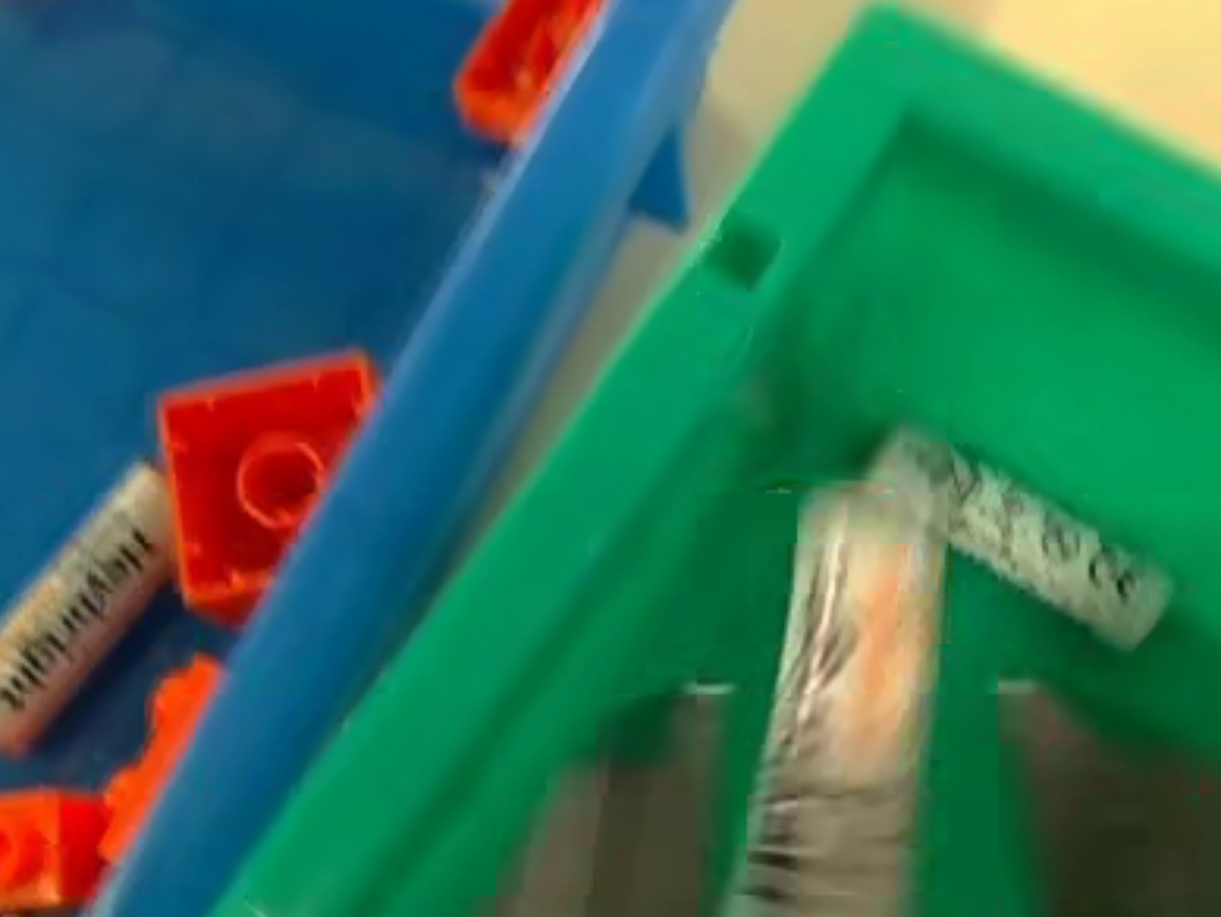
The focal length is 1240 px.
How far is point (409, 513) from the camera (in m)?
0.133
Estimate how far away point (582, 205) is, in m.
0.142
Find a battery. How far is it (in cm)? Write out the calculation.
Position in the image: (23, 673)
Edge pixels: (34, 581), (111, 646)
Apparent size = √((111 − 34)² + (646 − 581)²) = 101 px
Physical size ≈ 1.5 cm
Depth = focal length × physical size ÷ apparent size = 1240 × 1.5 ÷ 101 = 18.4 cm
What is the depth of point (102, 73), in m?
0.219
